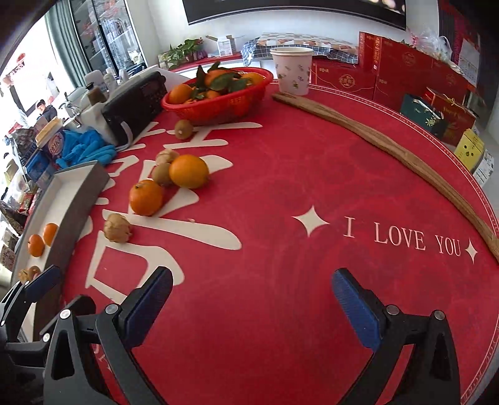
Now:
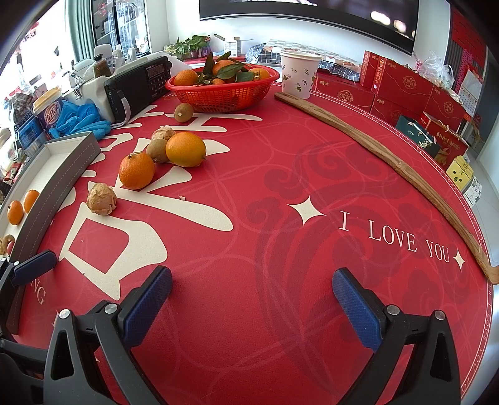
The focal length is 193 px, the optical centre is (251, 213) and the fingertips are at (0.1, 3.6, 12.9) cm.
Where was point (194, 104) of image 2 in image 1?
[192, 120]
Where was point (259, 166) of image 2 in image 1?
[262, 178]
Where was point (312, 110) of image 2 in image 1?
[311, 108]
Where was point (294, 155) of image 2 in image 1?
[296, 162]
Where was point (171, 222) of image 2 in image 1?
[184, 245]
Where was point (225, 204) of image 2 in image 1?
[232, 223]
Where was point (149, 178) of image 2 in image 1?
[158, 203]
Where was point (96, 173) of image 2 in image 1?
[108, 201]
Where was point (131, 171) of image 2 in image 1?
[140, 200]
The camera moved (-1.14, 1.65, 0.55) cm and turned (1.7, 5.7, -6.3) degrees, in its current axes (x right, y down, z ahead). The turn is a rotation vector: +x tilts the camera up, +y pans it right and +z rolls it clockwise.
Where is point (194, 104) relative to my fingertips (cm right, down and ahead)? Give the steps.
In image 1: (192, 120)
Lens distortion: too large to triangulate
Estimated depth ≈ 21.8 cm
Right of the camera ≈ -7.6 cm
Down from the camera ≈ -14.4 cm
From the fingertips = (right, down, depth) - fingertips = (-7.6, -14.4, 21.8) - (0.1, 3.6, 12.9) = (-7.7, -18.0, 8.9) cm
Between the fingers? no
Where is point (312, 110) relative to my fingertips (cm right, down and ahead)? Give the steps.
In image 1: (311, 108)
Lens distortion: too large to triangulate
Estimated depth ≈ 23.6 cm
Right of the camera ≈ 8.6 cm
Down from the camera ≈ -14.6 cm
From the fingertips = (right, down, depth) - fingertips = (8.6, -14.6, 23.6) - (0.1, 3.6, 12.9) = (8.5, -18.2, 10.7) cm
Between the fingers? no
